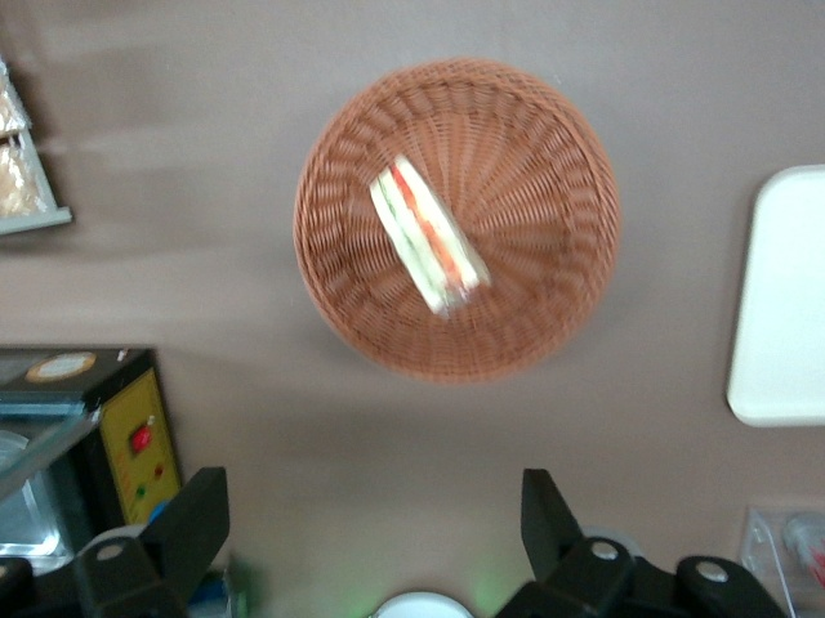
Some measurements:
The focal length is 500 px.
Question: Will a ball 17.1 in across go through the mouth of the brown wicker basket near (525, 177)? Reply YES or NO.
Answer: NO

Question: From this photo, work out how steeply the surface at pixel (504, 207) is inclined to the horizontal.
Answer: 1°

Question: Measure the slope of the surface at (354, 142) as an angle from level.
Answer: 57°

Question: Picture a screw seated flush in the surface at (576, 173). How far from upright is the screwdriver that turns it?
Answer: 64°

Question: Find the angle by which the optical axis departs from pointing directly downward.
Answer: 19°

